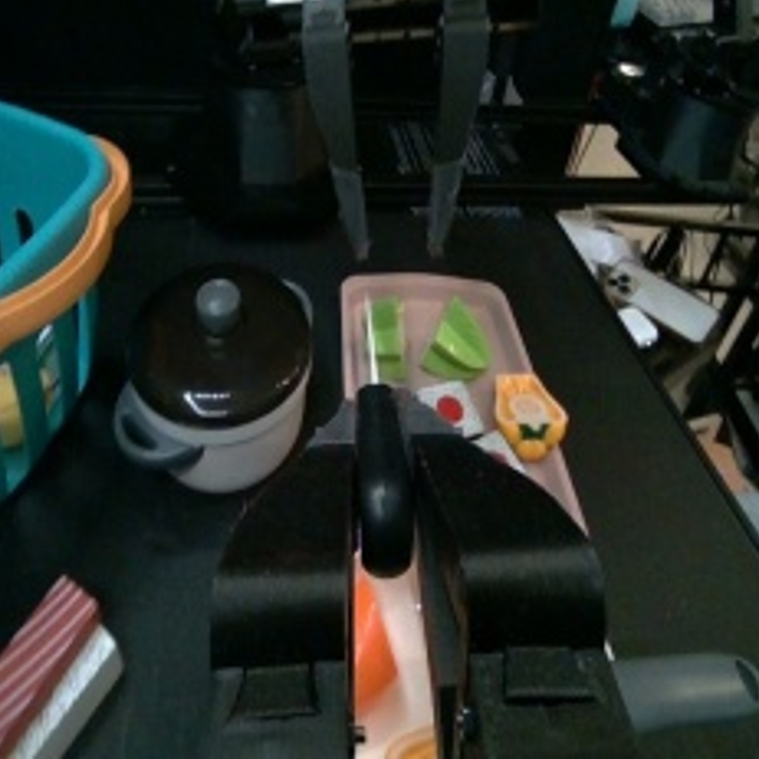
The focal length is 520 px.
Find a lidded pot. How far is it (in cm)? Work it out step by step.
Location: (221, 382)
Opposite edges: (129, 357), (302, 396)
Apparent span = sqrt((302 - 129)**2 + (396 - 357)**2) = 177 px
True span ~ 9.5 cm
Distance from the camera = focal length * true span / apparent span = 520 * 9.5 / 177 = 27.9 cm
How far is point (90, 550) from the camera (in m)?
0.280
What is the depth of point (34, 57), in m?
0.579
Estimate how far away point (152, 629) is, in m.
0.261
